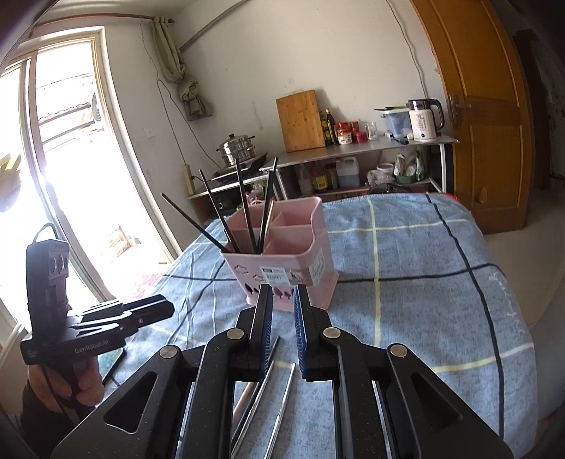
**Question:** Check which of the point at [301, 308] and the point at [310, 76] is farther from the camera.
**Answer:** The point at [310, 76]

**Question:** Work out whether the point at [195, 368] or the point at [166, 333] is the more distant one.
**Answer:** The point at [166, 333]

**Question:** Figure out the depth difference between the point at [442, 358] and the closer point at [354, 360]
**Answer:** Approximately 10.2 centimetres

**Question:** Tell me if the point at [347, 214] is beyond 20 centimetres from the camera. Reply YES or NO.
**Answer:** YES

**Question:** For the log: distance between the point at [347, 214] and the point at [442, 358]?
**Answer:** Approximately 39.3 centimetres

